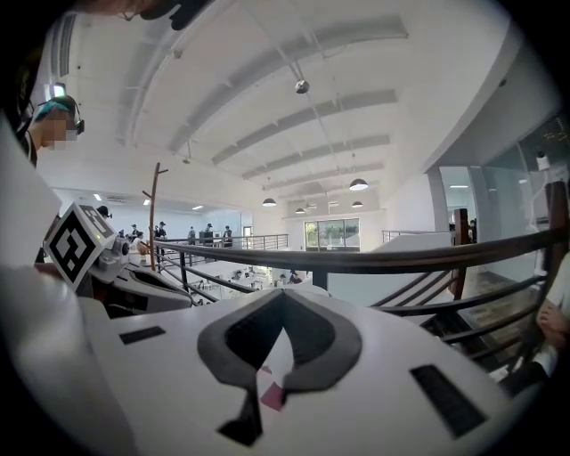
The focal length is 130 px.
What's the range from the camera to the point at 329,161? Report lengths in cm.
443
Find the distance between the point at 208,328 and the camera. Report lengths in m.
0.05
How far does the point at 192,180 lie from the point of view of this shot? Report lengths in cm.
372
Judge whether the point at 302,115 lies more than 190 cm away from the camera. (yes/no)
yes
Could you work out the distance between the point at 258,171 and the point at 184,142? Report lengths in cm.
270
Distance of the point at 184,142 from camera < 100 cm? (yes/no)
no
